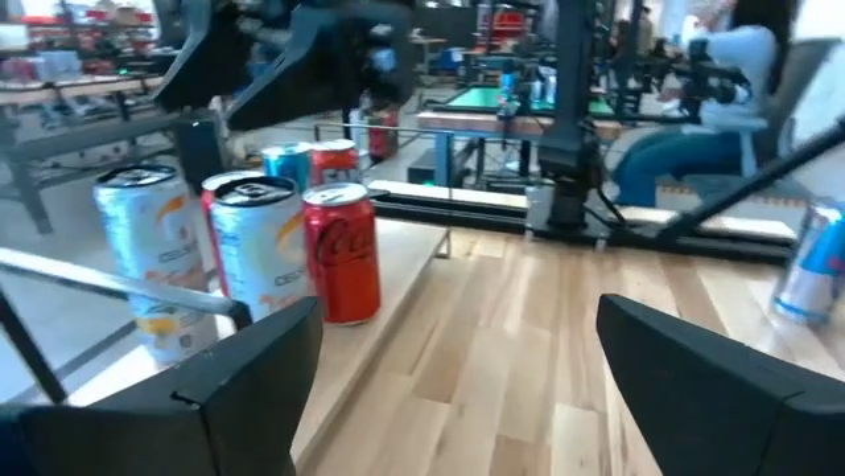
Input: Work out how far left or right the red cola can at 333,154 is from the claw. (in cm)
Output: 12.2cm to the left.
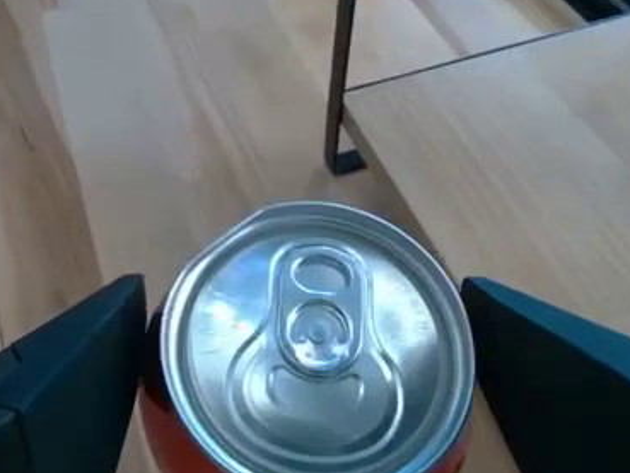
Input: Work out how far left or right the slim can at 309,367 is from the claw. (in cm)
Output: 0.3cm to the left.
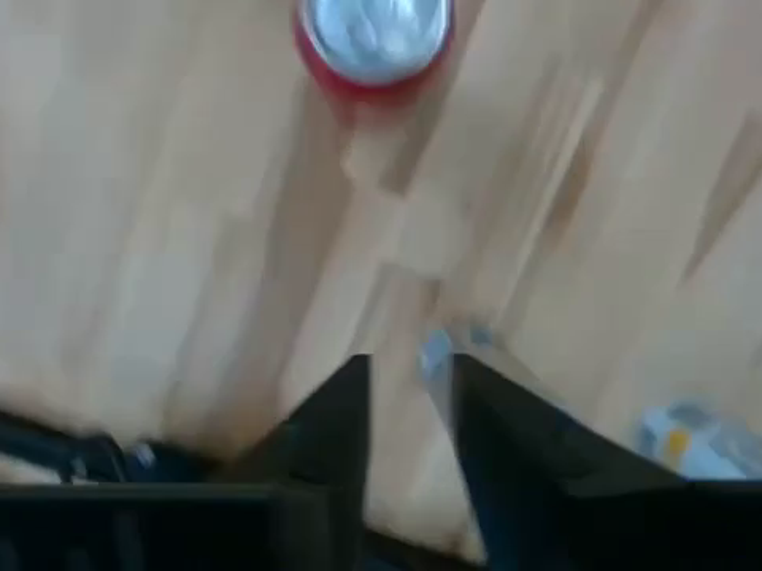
Input: Work out how far left or right the red can at 373,42 is from the claw. (in cm)
Output: 0.9cm to the left.
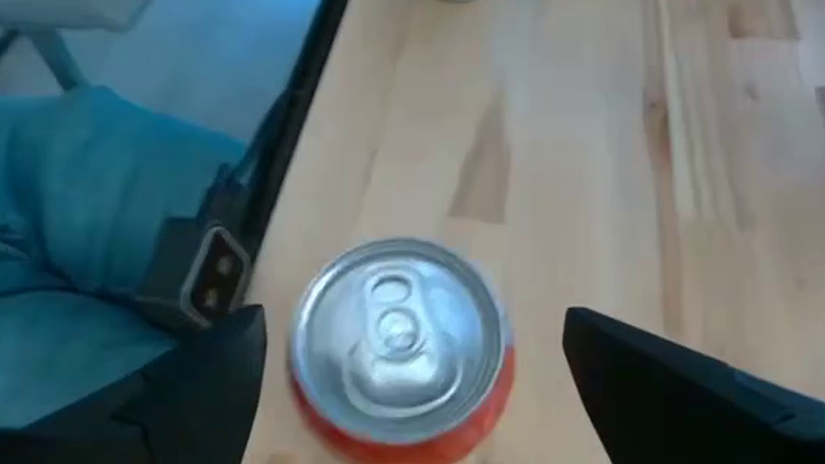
Input: Work out how far left or right the red-sided can at 404,357 is from the claw. (in cm)
Output: 0.4cm to the left.
